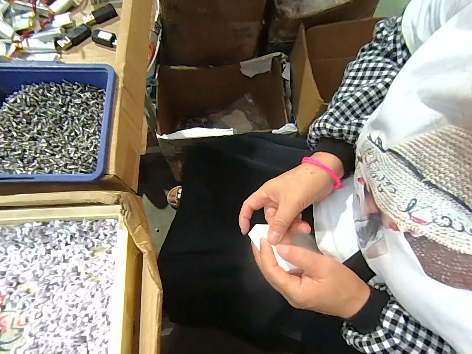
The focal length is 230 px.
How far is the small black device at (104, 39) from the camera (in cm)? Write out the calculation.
Edge pixels: (91, 34), (116, 42)
Real size: about 3.5 cm
Size in the image = sqrt((116 - 91)^2 + (42 - 34)^2) = 26 px
Depth = focal length * real size / size in the image = 230 * 3.5 / 26 = 31.0 cm
